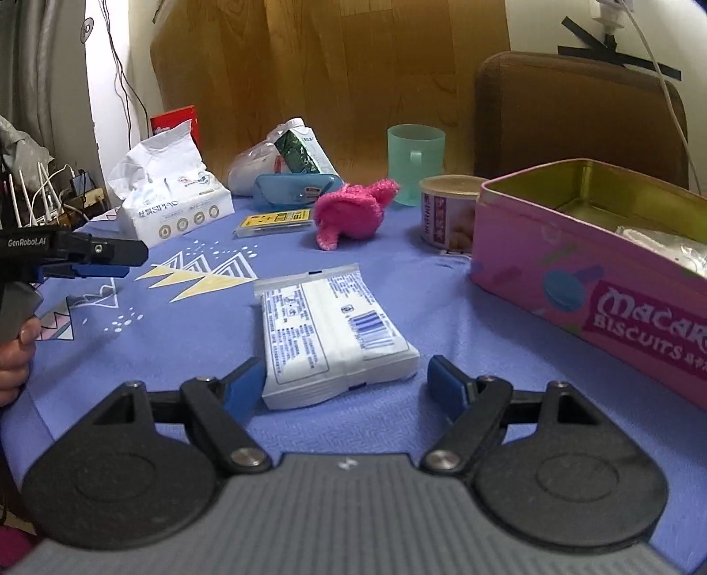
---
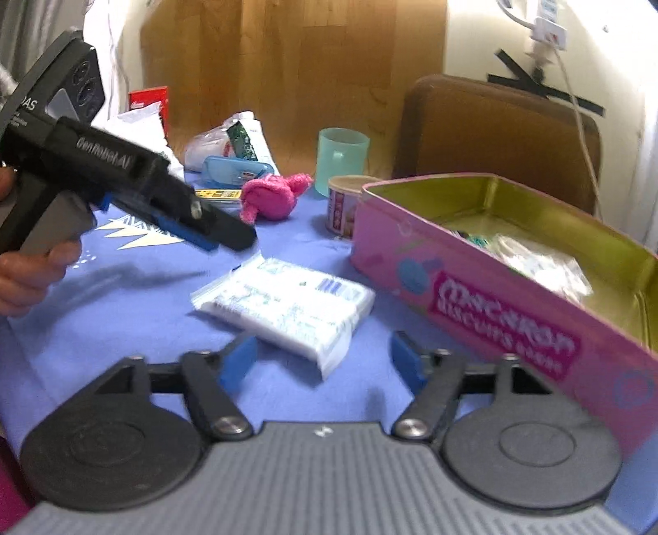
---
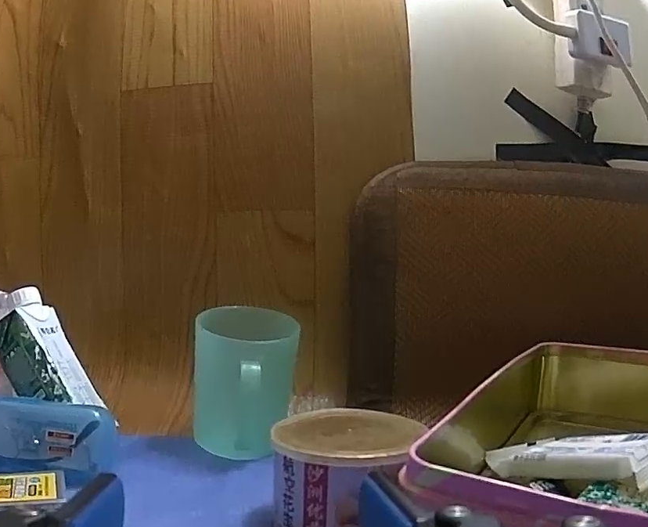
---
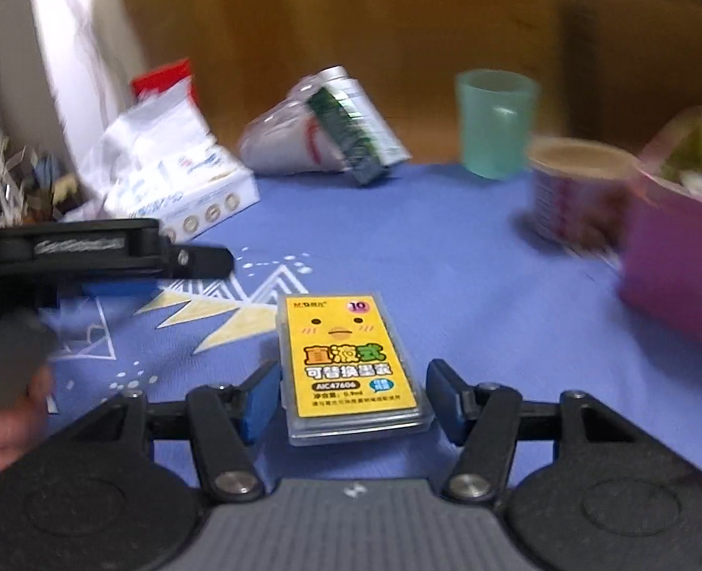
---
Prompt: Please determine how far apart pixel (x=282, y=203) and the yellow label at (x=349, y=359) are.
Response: 11.7 inches

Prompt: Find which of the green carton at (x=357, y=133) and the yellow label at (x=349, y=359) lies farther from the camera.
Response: the green carton

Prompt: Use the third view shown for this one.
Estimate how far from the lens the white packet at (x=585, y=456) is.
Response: 11.3 inches

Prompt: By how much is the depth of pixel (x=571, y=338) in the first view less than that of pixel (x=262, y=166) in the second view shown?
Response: 10.9 inches

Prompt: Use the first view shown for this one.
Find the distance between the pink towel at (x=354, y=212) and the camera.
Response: 11.9 inches

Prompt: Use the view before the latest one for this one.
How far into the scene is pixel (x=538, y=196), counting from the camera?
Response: 19.1 inches

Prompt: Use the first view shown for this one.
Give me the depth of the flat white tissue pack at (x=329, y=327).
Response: 6.1 inches

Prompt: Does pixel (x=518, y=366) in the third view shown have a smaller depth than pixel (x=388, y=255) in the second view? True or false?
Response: false

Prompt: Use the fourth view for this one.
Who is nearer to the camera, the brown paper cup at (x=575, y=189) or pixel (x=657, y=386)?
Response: pixel (x=657, y=386)

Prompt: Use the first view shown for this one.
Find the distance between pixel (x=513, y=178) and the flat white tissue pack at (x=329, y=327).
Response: 7.5 inches

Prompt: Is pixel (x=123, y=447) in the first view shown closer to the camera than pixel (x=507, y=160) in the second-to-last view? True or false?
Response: true

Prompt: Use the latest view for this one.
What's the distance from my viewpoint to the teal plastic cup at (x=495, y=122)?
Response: 13.3 inches

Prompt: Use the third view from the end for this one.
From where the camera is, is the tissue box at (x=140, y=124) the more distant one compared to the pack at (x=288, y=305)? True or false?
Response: true

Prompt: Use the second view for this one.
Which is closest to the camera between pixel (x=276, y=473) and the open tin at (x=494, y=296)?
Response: pixel (x=276, y=473)

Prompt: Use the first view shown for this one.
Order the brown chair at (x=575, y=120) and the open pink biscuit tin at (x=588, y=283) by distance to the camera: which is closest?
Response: the open pink biscuit tin

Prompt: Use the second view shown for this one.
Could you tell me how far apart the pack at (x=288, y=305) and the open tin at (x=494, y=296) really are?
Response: 5.1 inches

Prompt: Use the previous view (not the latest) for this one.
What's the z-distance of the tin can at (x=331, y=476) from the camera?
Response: 10.3 inches

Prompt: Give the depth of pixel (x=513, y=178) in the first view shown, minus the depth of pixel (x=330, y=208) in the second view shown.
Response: -4.5 inches

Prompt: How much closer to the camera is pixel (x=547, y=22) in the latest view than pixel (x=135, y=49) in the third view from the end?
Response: 10.5 inches

